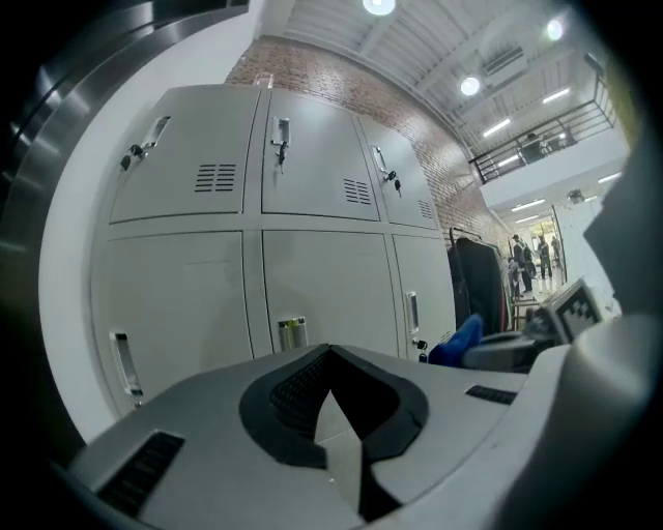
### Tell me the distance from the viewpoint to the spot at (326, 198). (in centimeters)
~30.1 centimetres

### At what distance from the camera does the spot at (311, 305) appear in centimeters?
~25.3 centimetres

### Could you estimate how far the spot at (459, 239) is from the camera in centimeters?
~104.5 centimetres

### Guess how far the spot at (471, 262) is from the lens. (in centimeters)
~88.4 centimetres

